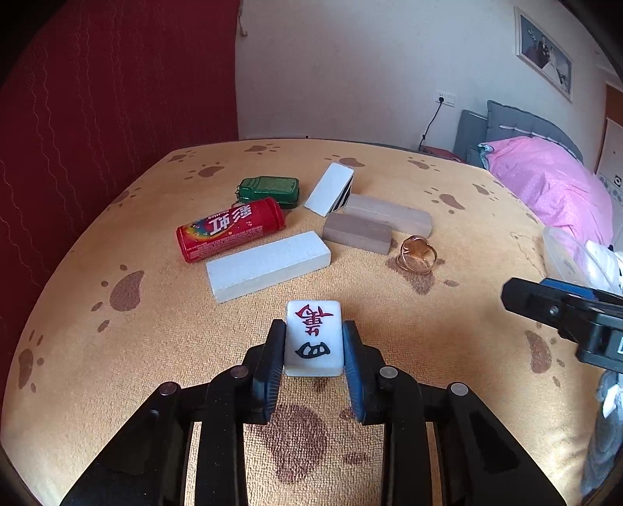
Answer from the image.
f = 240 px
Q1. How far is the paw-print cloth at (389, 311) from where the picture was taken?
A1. Roughly 159mm from the viewpoint.

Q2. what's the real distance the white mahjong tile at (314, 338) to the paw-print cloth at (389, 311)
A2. About 71mm, straight-line.

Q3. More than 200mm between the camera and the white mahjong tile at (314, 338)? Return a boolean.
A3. false

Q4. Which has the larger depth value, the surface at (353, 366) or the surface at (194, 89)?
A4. Farther: the surface at (194, 89)

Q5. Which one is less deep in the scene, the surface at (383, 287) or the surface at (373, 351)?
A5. The surface at (373, 351), I think.

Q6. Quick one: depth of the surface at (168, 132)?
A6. Roughly 459mm from the viewpoint.

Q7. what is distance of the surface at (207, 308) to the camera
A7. About 153mm.

